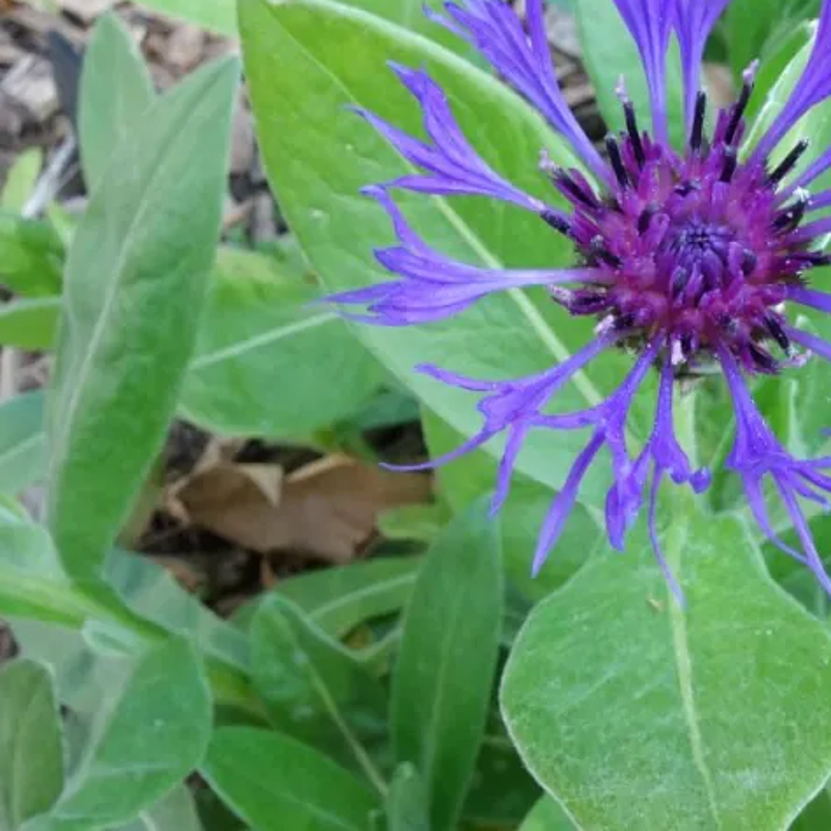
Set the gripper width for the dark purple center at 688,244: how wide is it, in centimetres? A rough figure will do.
2 centimetres
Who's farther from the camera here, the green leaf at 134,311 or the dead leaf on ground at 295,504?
The dead leaf on ground
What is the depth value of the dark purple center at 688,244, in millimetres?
178 millimetres
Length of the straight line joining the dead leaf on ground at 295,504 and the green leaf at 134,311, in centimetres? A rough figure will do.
8 centimetres
